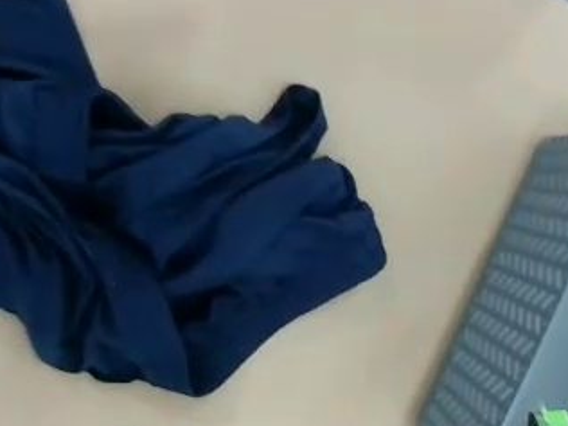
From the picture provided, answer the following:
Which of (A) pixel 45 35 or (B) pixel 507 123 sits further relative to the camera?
(B) pixel 507 123

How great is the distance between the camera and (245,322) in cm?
47.6

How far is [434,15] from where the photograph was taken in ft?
1.59

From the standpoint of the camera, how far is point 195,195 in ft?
1.38

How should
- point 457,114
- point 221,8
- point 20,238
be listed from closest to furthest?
point 20,238 → point 221,8 → point 457,114

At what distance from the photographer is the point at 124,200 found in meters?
0.42

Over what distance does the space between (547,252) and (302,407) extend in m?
0.22

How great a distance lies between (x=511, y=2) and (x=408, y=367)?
31.0 centimetres

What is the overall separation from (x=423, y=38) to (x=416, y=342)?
0.24 metres

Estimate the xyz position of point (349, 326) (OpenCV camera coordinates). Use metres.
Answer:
(0.050, 0.087, 0.500)

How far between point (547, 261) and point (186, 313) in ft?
0.85

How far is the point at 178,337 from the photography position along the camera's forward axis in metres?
0.46

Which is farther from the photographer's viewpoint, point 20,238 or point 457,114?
point 457,114

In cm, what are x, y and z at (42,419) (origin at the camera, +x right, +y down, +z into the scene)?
(-19.0, 15.3, 46.6)

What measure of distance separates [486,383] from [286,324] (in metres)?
0.15

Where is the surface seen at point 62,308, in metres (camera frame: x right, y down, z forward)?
(-0.146, 0.059, 0.412)

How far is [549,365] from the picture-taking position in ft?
1.75

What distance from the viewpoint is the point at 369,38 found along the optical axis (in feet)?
1.57

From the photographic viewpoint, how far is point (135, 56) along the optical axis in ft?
1.48

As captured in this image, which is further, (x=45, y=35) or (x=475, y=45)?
(x=475, y=45)

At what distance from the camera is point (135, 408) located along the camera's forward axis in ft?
1.57

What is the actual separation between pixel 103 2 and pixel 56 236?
16.8 centimetres

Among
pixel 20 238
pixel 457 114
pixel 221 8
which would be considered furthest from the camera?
pixel 457 114
